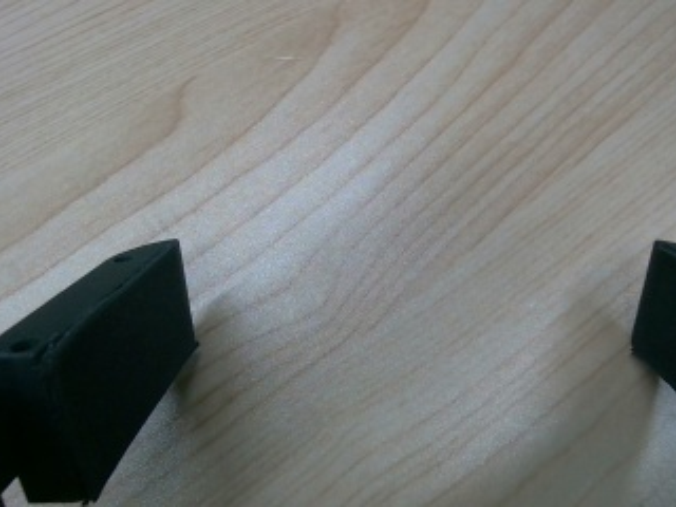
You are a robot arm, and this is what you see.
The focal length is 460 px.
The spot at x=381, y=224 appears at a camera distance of 10.8 centimeters.
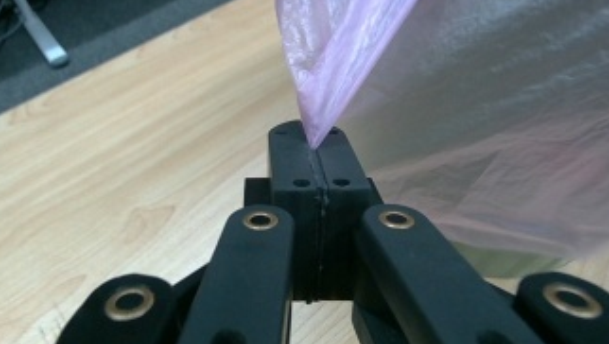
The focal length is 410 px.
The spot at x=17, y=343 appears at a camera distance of 21.3 centimeters.
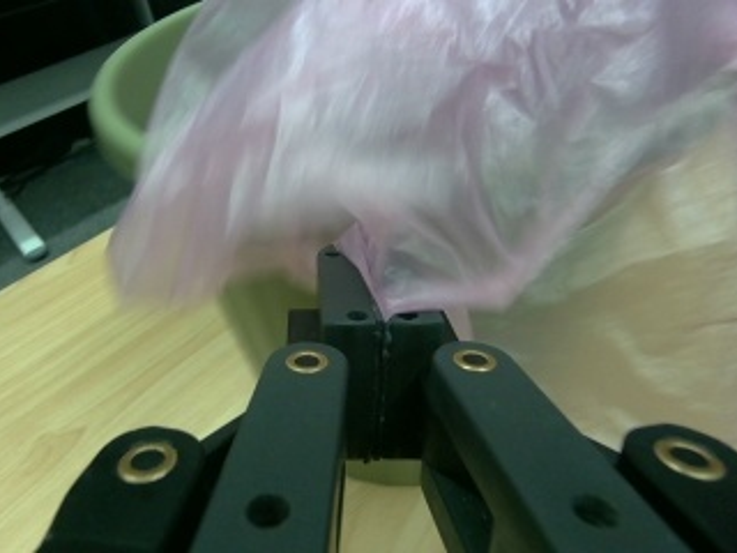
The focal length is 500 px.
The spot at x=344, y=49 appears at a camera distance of 12.2 centimeters.
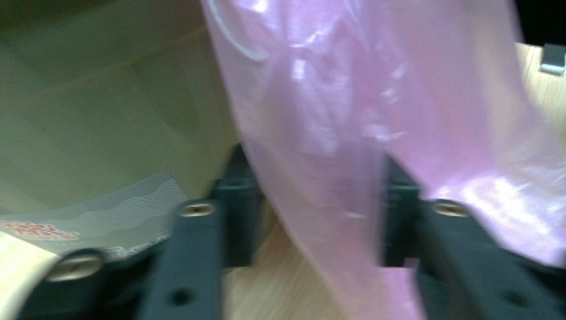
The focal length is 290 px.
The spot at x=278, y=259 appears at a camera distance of 21.0 centimeters.
